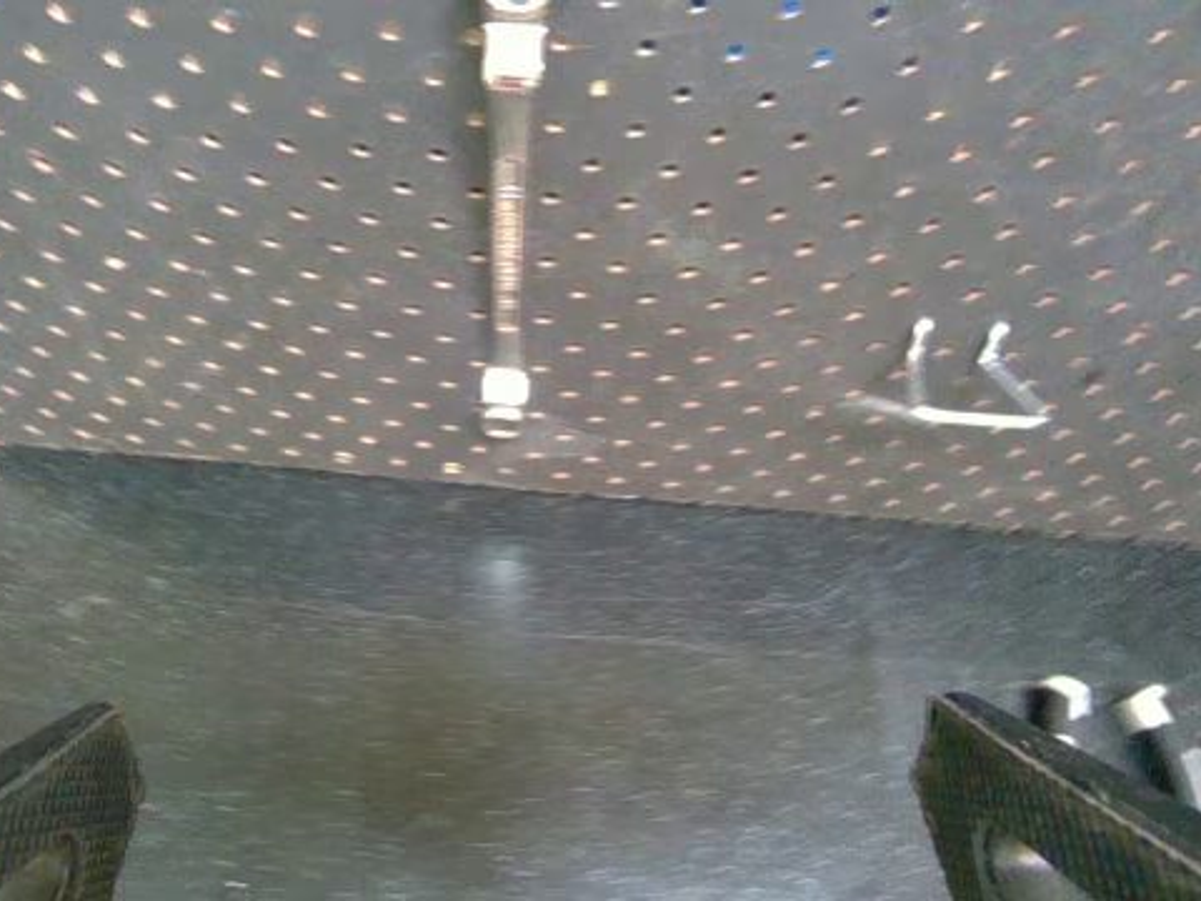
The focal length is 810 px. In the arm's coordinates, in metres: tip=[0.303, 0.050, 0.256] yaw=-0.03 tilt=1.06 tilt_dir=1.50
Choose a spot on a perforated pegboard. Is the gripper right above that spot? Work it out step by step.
Perforated pegboard: pixel (138, 201)
Going straight down, the gripper lands: below the image
Offset right in the image ≈ -0.143 m
Offset up in the image ≈ 0.212 m
Image right, in the arm's axes = (cos(yaw), sin(yaw)) = (cos(-0.03), sin(-0.03)) = (1.000, -0.030)
Image up, in the arm's axes = (-sin(yaw), cos(yaw)) = (0.030, 1.000)
Move = offset right · image right + offset up · image up = -0.143 · (1.000, -0.030) + 0.212 · (0.030, 1.000) = (-0.137, 0.216) m
New position = tip + move = (0.303, 0.050) + (-0.137, 0.216) = (0.166, 0.266) m
Length of the move = √((-0.137)² + 0.216²) = 0.256 m
Lined up (within 0.02 m)? 0.256 ≥ 0.02, so no
